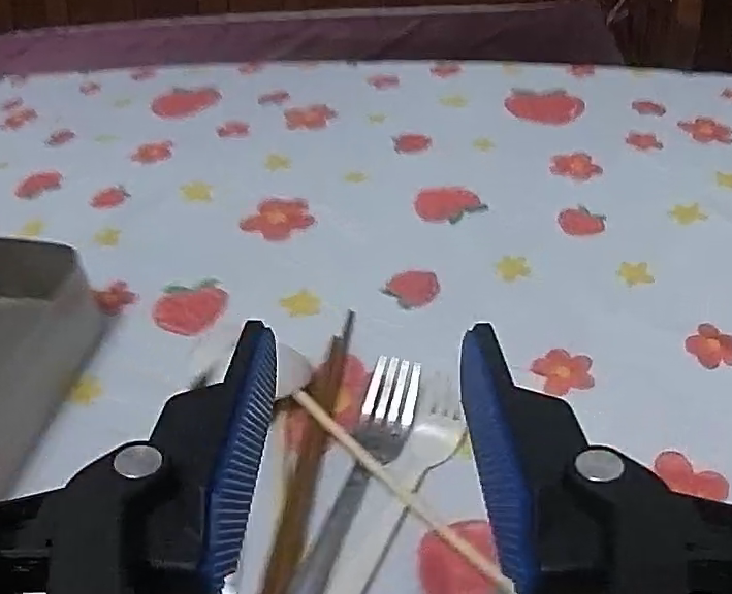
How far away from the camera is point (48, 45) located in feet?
4.272

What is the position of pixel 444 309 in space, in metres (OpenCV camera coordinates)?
(0.047, 0.008, 0.384)

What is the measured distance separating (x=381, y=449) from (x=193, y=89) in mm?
531

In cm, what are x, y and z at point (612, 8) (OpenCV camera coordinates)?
(50.2, -56.3, 111.3)

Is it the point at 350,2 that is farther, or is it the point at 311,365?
the point at 350,2

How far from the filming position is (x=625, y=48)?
97.7cm

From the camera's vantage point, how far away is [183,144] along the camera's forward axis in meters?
0.578

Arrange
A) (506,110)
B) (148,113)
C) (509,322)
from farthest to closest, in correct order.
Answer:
(148,113), (506,110), (509,322)

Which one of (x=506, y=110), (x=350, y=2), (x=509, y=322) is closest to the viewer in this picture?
(x=509, y=322)

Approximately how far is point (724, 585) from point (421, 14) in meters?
1.238

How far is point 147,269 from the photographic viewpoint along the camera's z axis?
0.436m

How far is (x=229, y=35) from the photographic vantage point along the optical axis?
45.93 inches

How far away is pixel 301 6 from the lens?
4.199 ft

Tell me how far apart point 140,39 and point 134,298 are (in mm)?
1026

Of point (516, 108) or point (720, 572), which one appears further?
point (516, 108)

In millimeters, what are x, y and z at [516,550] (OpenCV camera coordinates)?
(19, 33, 76)

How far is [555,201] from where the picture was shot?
0.458m

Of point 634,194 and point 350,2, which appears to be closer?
point 634,194

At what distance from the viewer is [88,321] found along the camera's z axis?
1.210 ft

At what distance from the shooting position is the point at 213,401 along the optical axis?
0.098 metres

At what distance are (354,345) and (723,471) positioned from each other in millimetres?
214

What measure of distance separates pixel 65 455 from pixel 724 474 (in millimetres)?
339

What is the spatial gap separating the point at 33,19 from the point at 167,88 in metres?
1.132
